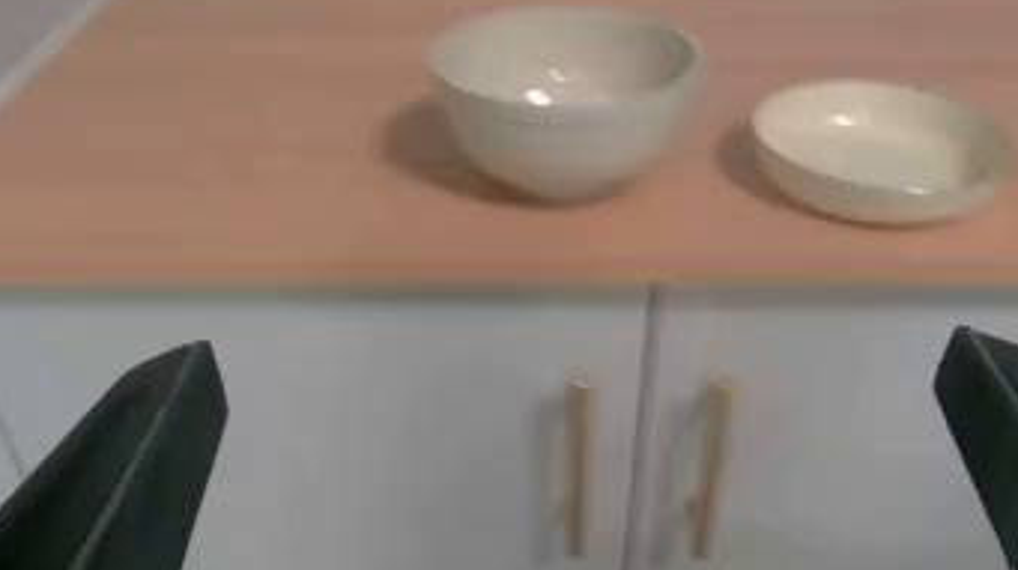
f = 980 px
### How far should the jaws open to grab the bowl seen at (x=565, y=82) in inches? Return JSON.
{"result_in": 4.7}

